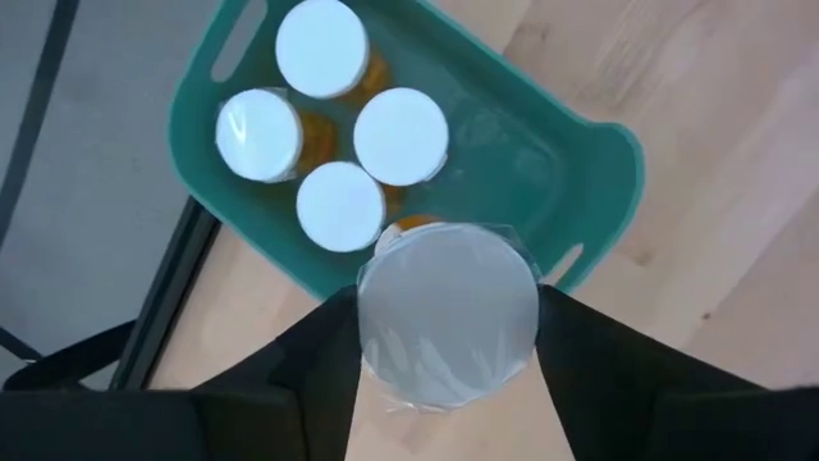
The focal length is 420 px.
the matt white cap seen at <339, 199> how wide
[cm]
Roughly 4.5 centimeters

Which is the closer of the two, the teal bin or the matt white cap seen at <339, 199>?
The matt white cap

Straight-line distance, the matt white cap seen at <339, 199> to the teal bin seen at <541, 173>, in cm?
Roughly 12.4 centimeters

